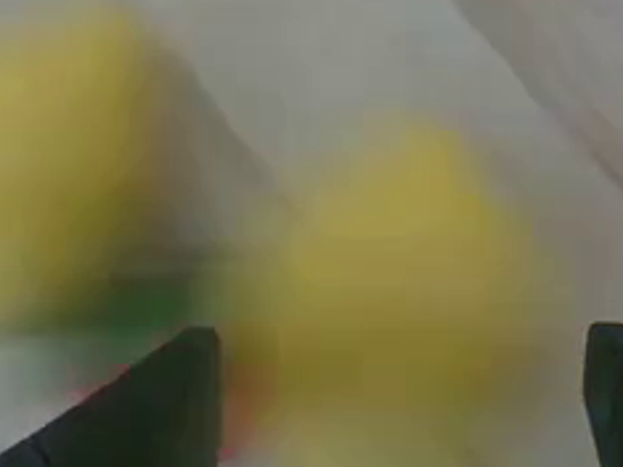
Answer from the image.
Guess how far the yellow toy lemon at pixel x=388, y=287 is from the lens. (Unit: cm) 14.3 centimeters
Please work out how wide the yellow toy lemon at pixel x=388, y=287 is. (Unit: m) 0.058 meters
